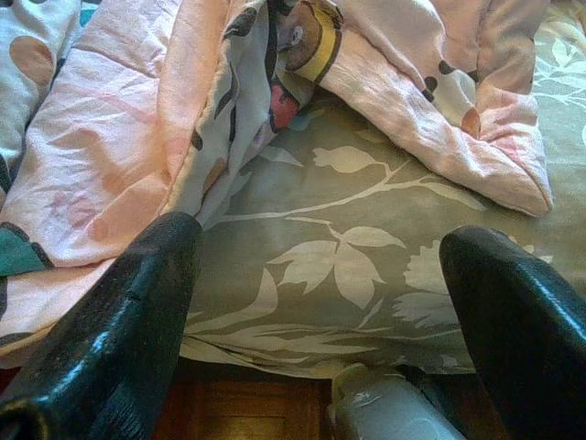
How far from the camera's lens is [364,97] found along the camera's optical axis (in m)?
0.238

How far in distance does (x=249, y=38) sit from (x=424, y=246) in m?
0.166

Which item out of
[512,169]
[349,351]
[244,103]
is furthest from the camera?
[349,351]

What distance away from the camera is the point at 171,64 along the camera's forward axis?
22.7 cm

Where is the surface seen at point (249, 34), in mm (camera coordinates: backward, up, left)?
(-182, 91, 22)

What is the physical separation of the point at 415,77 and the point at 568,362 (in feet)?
0.762

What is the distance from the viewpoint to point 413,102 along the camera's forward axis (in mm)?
245

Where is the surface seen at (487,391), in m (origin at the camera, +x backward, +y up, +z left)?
(-0.081, -0.039, -0.043)

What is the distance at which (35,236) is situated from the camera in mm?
205

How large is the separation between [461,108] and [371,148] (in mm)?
71

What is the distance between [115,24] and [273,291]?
23.9 cm

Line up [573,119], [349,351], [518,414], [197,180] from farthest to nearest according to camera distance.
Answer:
[349,351] > [573,119] > [197,180] > [518,414]

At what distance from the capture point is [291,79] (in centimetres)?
25.9

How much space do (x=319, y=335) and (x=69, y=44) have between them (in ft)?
0.964

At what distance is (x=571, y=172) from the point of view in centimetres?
24.8

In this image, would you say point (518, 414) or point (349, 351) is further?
point (349, 351)

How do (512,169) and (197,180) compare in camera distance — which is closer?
(197,180)

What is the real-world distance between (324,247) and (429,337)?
0.425 ft

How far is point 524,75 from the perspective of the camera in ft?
0.881

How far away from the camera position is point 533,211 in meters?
0.231

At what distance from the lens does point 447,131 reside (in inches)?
9.57

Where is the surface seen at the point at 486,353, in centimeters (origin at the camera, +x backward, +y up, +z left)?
(-8.1, -3.0, -4.3)

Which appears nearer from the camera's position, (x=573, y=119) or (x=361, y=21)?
(x=361, y=21)
